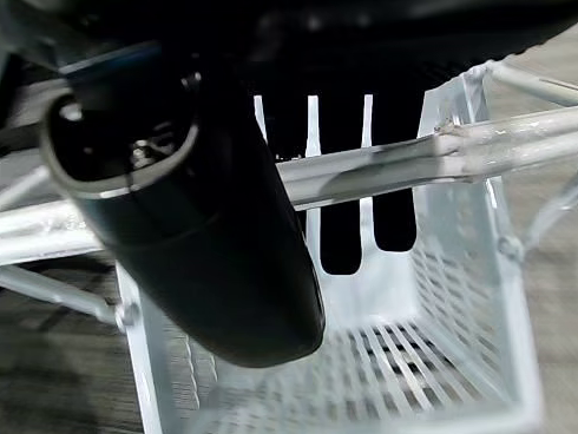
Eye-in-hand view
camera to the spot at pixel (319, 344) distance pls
roughly 8.7 cm

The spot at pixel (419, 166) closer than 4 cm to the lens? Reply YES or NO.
NO

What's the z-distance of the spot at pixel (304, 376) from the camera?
roughly 34.8 cm

